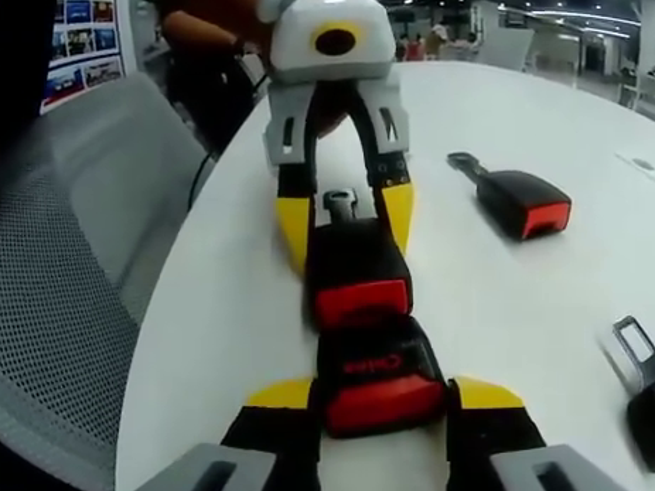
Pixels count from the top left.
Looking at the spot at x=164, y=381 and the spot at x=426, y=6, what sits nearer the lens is the spot at x=164, y=381.
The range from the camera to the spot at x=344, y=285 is 14.2 cm.
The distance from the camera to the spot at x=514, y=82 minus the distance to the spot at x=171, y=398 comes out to 59.1 cm.
